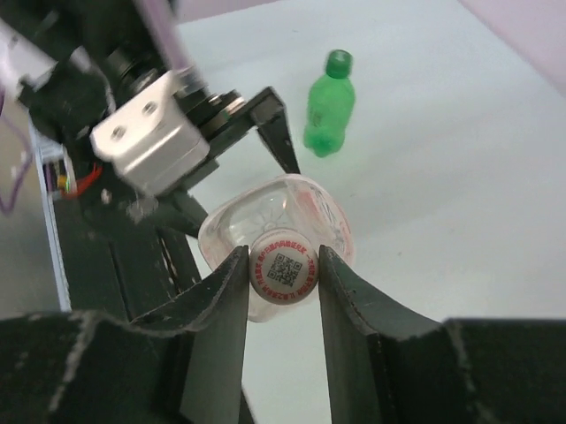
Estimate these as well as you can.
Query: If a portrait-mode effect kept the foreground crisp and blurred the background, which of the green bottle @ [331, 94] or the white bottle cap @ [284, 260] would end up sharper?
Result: the white bottle cap
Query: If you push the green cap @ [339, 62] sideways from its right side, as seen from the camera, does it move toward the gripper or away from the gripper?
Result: toward the gripper
